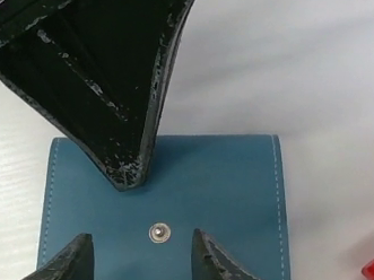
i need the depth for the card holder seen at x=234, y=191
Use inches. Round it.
7 in.

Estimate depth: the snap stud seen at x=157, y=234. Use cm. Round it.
18 cm.

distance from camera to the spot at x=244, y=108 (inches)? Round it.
9 in.

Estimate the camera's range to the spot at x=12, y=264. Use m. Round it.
0.19 m.

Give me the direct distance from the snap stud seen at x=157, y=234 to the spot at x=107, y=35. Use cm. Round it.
8 cm.

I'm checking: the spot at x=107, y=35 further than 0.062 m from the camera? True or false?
True.

